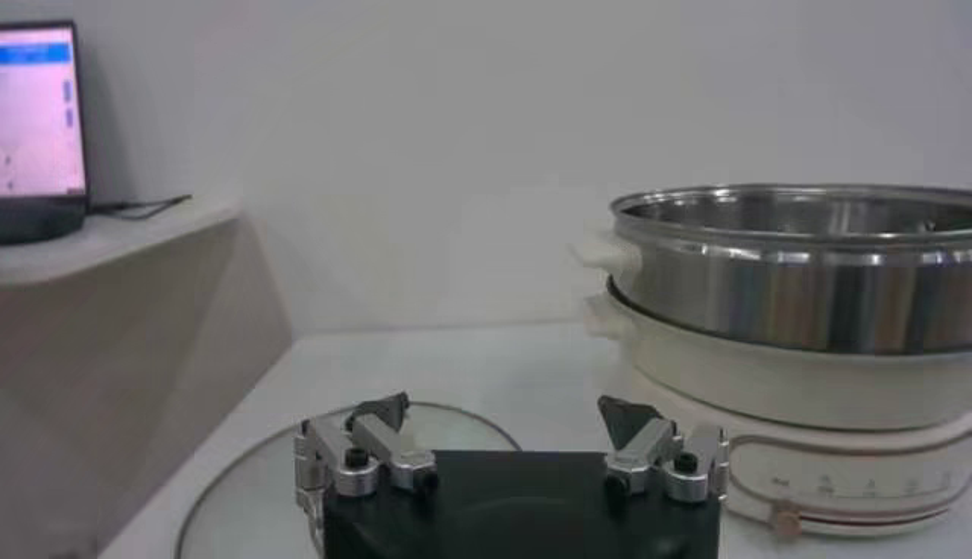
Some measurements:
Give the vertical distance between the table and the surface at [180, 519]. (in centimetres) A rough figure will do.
0 centimetres
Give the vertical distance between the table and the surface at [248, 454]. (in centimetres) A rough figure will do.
0 centimetres
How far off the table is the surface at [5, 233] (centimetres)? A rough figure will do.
23 centimetres
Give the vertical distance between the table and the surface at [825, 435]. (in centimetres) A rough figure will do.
10 centimetres
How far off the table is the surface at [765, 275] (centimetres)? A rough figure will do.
21 centimetres
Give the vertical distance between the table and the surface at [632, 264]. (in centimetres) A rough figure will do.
20 centimetres
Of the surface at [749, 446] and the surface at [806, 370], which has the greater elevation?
the surface at [806, 370]
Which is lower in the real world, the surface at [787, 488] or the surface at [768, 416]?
the surface at [787, 488]
